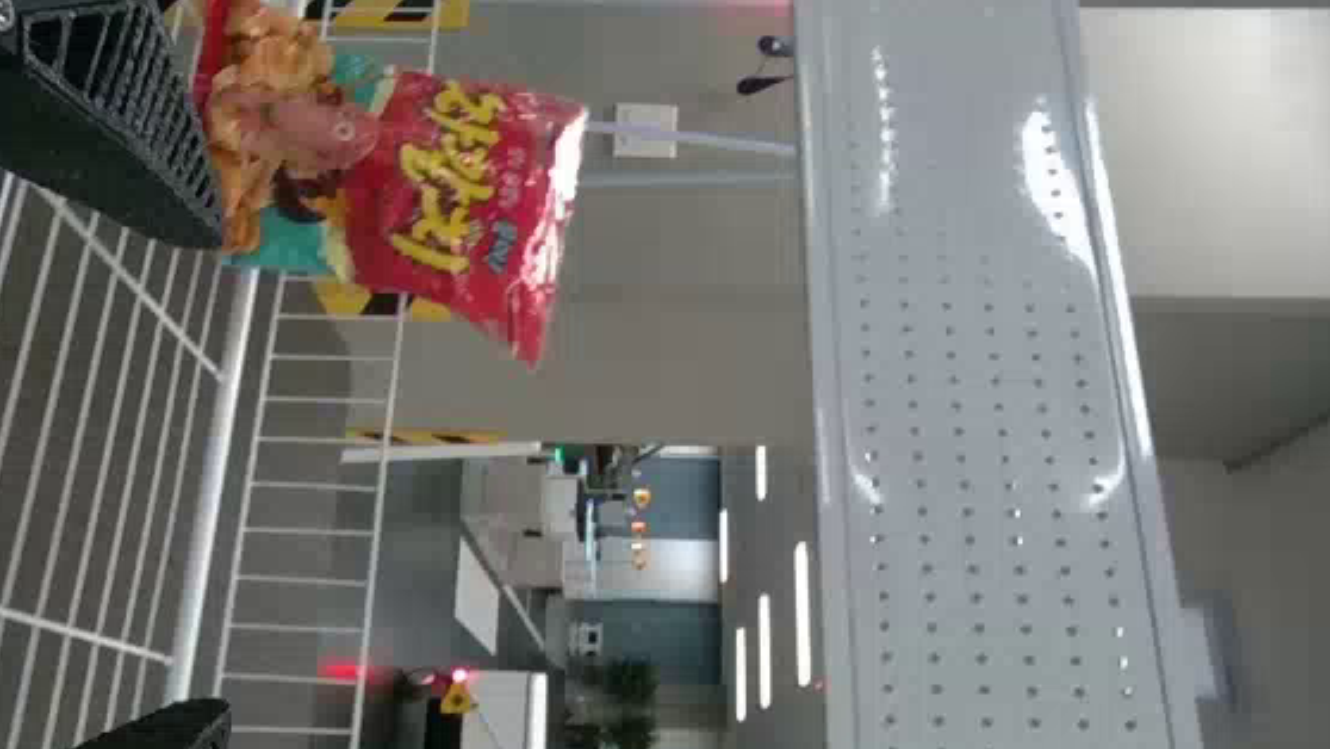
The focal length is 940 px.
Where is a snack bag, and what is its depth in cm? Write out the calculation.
Location: (380, 177)
Edges: (335, 278), (407, 71)
Apparent size = √((407 - 335)² + (278 - 71)²) = 219 px
Real size ≈ 12.2 cm
Depth = focal length × real size / apparent size = 940 × 12.2 / 219 = 52.4 cm
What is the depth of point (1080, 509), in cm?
51.8
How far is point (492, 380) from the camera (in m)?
2.071
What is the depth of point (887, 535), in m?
0.512
